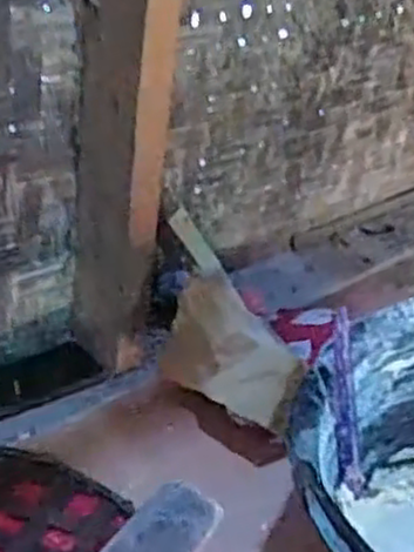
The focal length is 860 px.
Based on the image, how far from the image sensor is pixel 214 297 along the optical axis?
80.6cm

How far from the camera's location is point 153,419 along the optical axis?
32.38 inches

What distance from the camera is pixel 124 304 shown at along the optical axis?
3.151 ft

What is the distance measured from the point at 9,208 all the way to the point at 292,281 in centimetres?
45.3

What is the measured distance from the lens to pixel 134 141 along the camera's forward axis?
33.60 inches

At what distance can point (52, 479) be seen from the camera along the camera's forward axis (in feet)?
2.416

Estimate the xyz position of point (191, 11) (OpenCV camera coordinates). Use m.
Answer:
(-0.017, -0.283, 0.938)

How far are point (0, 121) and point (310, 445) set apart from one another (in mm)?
484

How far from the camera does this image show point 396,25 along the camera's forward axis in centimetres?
120.0

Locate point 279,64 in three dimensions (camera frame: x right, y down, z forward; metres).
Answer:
(0.089, -0.260, 1.080)

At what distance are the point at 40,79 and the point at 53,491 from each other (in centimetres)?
40.8

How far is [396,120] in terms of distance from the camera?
133.6cm

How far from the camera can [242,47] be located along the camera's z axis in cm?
102.1

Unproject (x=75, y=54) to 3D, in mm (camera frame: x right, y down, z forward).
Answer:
(-133, -221, 872)

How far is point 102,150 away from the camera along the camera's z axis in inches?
35.25
